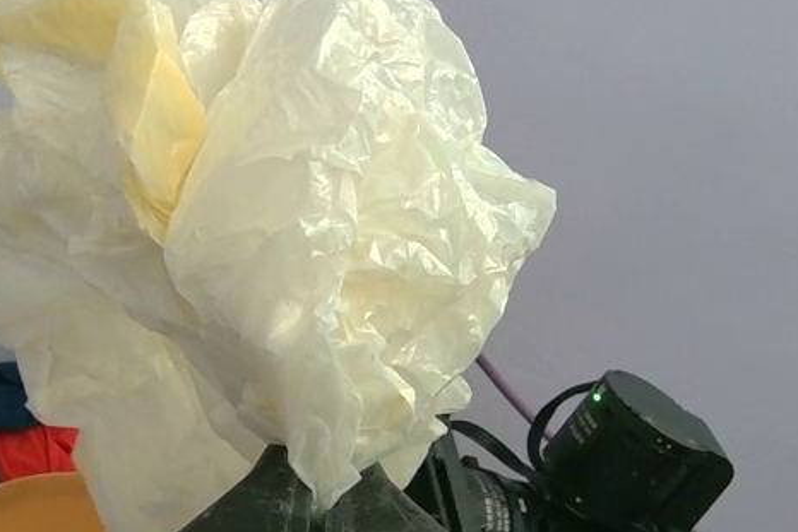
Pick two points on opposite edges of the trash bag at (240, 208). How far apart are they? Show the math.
Real span ≈ 10.6 cm
Opposite edges: (13, 348), (472, 67)
Apparent span = √((472 - 13)² + (348 - 67)²) = 538 px
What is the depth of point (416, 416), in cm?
12.9
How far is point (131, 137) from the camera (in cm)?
12.2
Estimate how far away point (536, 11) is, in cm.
73.2
